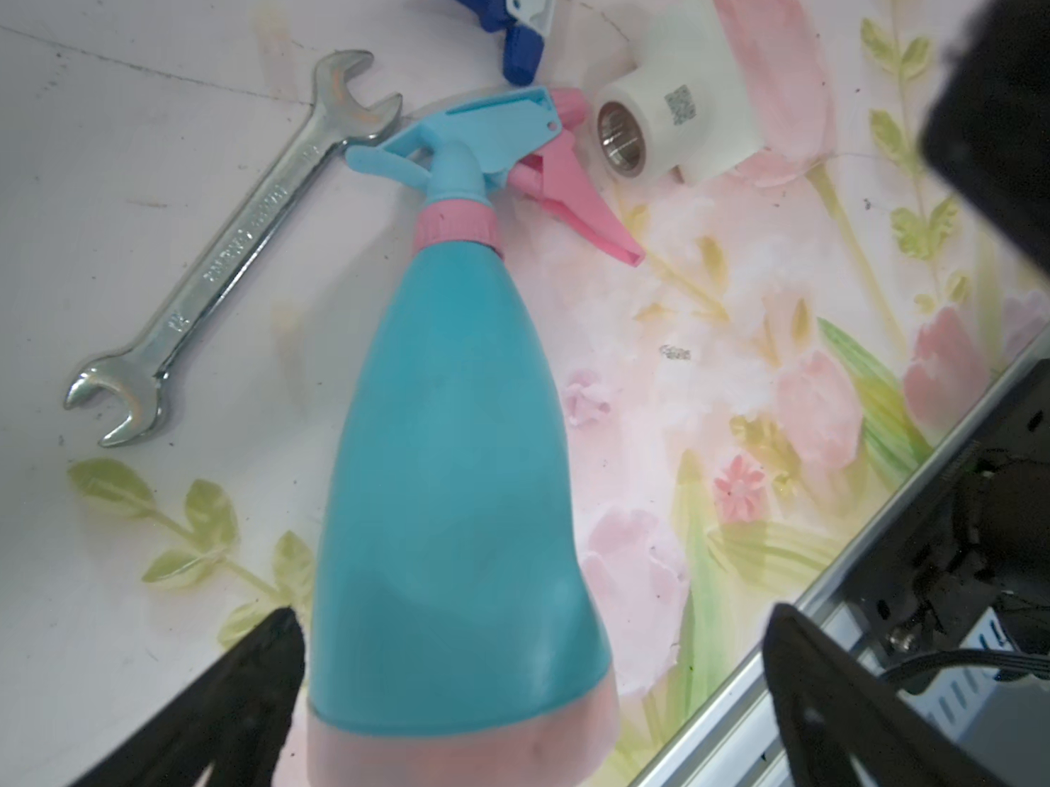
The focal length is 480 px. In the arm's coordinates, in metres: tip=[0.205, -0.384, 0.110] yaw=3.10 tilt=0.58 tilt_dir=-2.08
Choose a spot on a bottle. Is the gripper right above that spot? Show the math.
Bottle: at (464, 696)
Going straight down, the gripper lands at: (519, 606)
Offset right in the image ≈ -0.013 m
Offset up in the image ≈ -0.015 m
Image right, in the arm's axes = (cos(yaw), sin(yaw)) = (cos(3.10), sin(3.10)) = (-0.999, 0.042)
Image up, in the arm's axes = (-sin(yaw), cos(yaw)) = (-0.042, -0.999)
Move = offset right · image right + offset up · image up = -0.013 · (-0.999, 0.042) + (-0.015) · (-0.042, -0.999) = (0.014, 0.014) m
Target = tip + move = (0.205, -0.384) + (0.014, 0.014) = (0.219, -0.370) m
Length of the move = √(0.014² + 0.014²) = 0.01980 m
Lined up (within 0.02 m)? 0.01980 < 0.02, so yes
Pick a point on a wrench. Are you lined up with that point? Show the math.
Wrench: at (128, 371)
Going straight down, the gripper lands at: (519, 606)
Offset right in the image ≈ -0.110 m
Offset up in the image ≈ 0.050 m
Image right, in the arm's axes = (cos(yaw), sin(yaw)) = (cos(3.10), sin(3.10)) = (-0.999, 0.042)
Image up, in the arm's axes = (-sin(yaw), cos(yaw)) = (-0.042, -0.999)
Move = offset right · image right + offset up · image up = -0.110 · (-0.999, 0.042) + 0.050 · (-0.042, -0.999) = (0.108, -0.055) m
Target = tip + move = (0.205, -0.384) + (0.108, -0.055) = (0.313, -0.439) m
Length of the move = √(0.108² + (-0.055)²) = 0.121 m
Lined up (within 0.02 m)? 0.121 ≥ 0.02, so no
